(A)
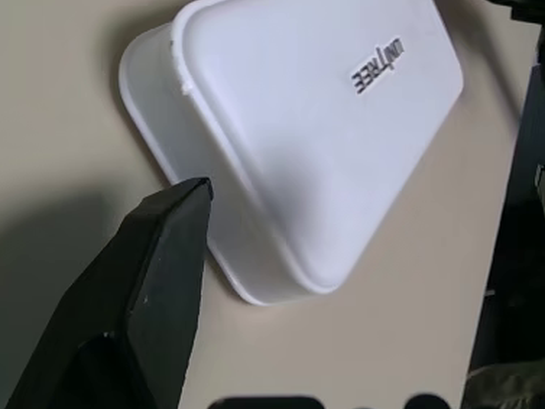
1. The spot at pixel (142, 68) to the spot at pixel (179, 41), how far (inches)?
Approx. 0.5 inches.
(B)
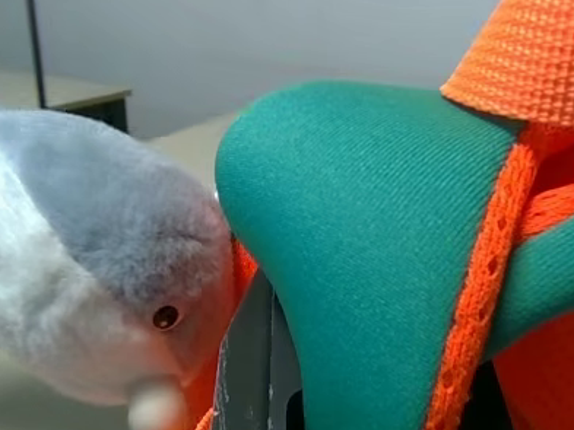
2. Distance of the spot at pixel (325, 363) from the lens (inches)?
Approx. 3.2 inches.
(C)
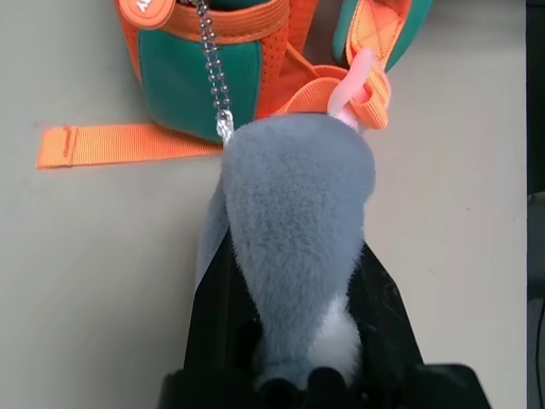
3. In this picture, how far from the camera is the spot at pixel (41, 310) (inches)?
Approx. 7.5 inches.
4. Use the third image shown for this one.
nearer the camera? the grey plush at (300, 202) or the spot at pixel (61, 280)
The grey plush at (300, 202).
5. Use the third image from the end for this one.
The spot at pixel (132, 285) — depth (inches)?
Approx. 3.6 inches.
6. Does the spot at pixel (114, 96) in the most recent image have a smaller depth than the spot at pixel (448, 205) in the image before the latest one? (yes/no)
No.
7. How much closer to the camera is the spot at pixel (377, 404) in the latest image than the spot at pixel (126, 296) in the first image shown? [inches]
1.0 inches.
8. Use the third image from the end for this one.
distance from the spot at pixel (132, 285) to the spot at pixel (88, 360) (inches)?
Approx. 0.5 inches.
